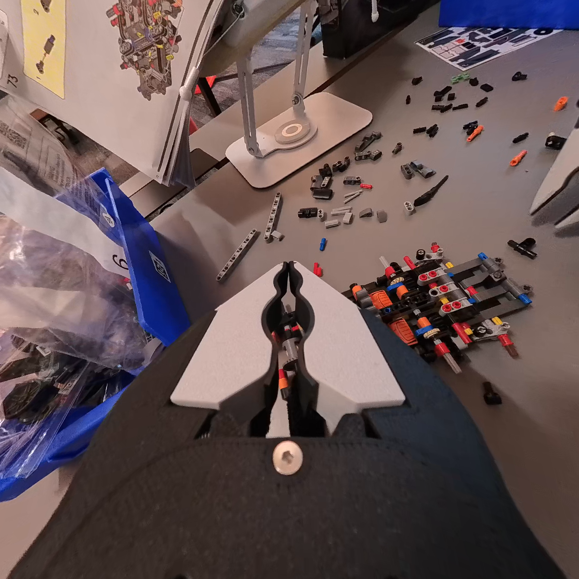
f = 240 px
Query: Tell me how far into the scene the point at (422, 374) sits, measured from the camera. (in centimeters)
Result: I'd say 7.1 centimeters.
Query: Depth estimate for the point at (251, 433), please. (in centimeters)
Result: Roughly 21.2 centimeters.
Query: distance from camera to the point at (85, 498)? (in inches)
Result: 1.9 inches or so.
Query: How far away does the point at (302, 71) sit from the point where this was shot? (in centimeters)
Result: Roughly 39.3 centimeters from the viewpoint.
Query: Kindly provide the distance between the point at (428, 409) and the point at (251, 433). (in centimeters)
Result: Approximately 19.1 centimeters.
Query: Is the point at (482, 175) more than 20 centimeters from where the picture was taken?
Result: Yep
